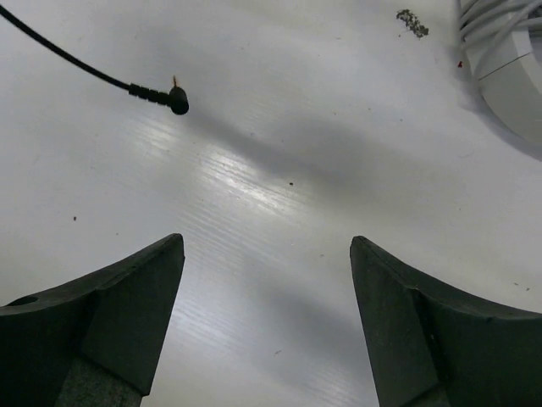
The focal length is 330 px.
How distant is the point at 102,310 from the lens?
0.082 metres

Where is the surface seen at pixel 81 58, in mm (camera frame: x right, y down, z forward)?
(-169, -122, 281)

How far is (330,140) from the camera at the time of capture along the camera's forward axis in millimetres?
257

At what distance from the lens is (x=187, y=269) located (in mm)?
259

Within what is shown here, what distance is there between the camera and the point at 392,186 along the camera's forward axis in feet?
0.819

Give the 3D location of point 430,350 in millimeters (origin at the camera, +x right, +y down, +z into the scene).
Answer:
(33, 32, 71)

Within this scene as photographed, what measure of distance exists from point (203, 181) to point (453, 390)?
0.225 meters

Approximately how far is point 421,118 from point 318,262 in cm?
13.4

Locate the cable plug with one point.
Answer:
[176, 103]

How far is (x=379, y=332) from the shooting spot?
0.107 m

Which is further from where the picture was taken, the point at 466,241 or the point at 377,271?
the point at 466,241

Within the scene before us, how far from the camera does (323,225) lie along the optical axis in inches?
9.92

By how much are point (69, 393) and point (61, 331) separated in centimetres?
1.7

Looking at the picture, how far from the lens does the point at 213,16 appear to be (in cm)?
27.4

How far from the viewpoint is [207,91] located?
26.9 centimetres

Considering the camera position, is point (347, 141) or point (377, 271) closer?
point (377, 271)

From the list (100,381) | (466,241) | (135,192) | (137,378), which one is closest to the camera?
(100,381)

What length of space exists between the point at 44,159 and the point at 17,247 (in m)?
0.076
